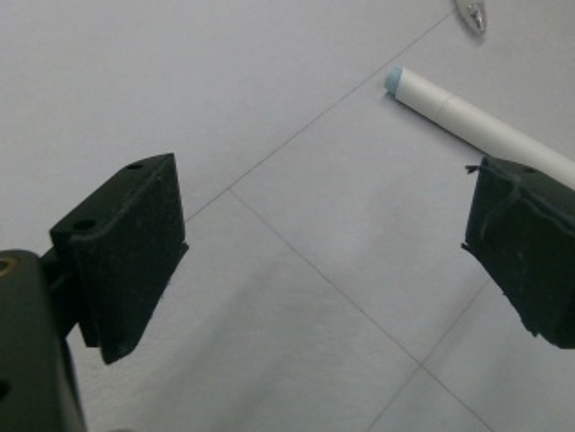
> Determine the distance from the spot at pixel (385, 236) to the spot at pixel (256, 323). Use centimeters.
5.4 centimeters
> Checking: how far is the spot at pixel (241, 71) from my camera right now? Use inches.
7.4 inches
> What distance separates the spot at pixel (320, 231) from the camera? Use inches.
5.6 inches
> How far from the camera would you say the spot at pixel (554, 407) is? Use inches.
4.3 inches
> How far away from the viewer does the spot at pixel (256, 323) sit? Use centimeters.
12.8 centimeters
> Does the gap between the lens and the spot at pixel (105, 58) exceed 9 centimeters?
yes
